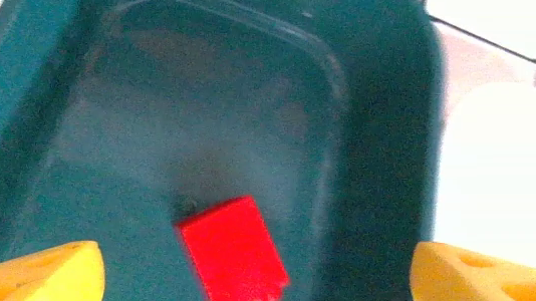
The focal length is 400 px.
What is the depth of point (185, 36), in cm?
20.5
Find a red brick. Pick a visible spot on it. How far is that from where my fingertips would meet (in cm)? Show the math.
Where the fingertips would meet: at (256, 261), depth ≈ 9.4 cm
Red brick: at (233, 259), depth ≈ 15.5 cm
Ahead = object depth − fingertip depth = 15.5 − 9.4 = 6.1 cm
Right of the fingertips ≈ -0.8 cm
Down from the fingertips ≈ 2.2 cm
Distance = √(ahead² + right² + down²) = √(6.1² + (-0.8)² + 2.2²) = 6.5 cm
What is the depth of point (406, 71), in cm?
18.2
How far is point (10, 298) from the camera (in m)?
0.066
